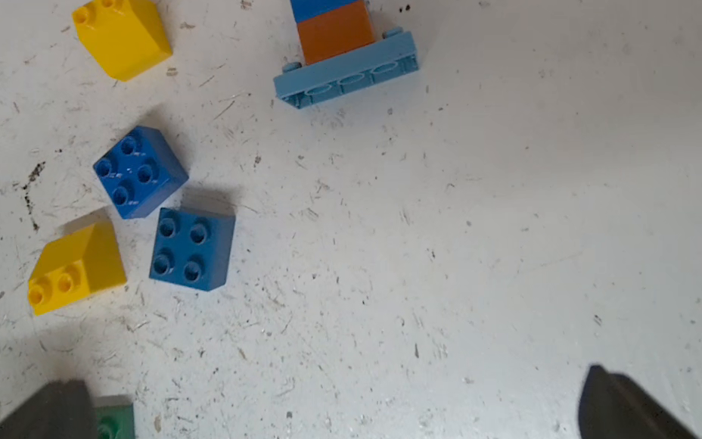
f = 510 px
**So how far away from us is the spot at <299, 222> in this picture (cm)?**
25.6 cm

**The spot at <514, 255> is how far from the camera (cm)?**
23.9 cm

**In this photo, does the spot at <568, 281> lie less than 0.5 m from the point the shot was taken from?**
yes

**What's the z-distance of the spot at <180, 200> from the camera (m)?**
0.266 m

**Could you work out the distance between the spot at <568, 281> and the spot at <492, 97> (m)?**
0.083 m

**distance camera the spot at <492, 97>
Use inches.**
9.4 in

